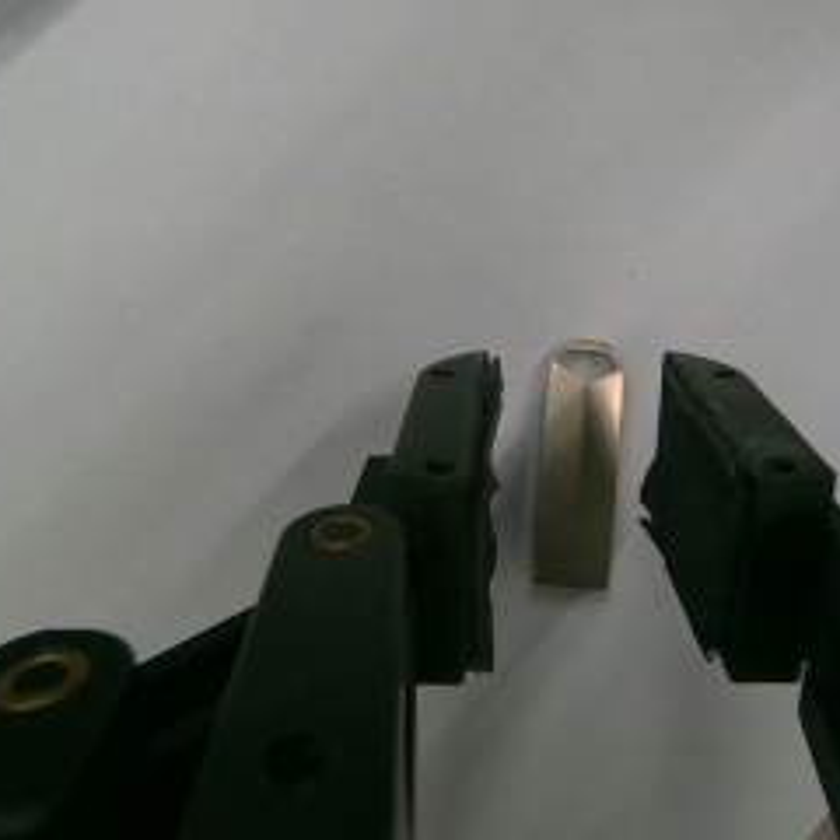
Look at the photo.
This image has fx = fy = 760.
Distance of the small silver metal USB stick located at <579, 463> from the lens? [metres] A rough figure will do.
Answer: 0.12 m
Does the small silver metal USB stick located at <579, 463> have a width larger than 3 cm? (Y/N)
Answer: N
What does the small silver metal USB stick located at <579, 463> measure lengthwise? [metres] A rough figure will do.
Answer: 0.04 m
